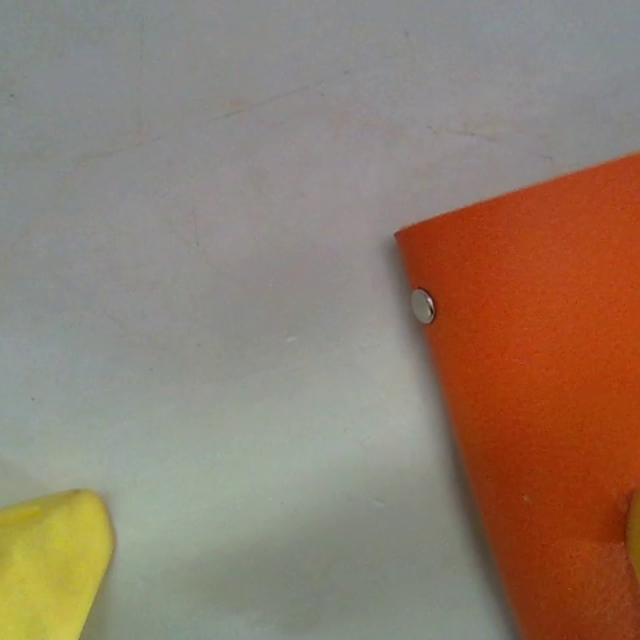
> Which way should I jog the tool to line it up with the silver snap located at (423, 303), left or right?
The answer is right.
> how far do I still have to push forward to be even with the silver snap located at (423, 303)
1.4 cm more.
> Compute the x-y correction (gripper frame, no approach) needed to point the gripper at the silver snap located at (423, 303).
Shift 1.0 cm right and 3.5 cm up.
